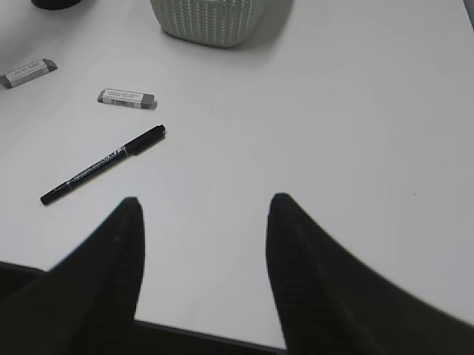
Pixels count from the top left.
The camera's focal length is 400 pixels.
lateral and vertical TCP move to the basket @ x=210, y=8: right 1 cm, up 2 cm
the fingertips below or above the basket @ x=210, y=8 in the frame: below
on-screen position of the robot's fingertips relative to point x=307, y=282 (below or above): above
